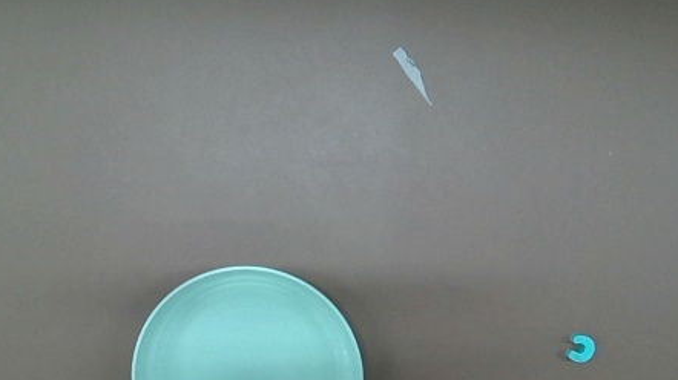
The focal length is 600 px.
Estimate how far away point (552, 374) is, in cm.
53.0
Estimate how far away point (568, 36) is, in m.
0.491
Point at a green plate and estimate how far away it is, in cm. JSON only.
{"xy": [246, 365], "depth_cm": 52.5}
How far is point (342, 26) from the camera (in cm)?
49.2
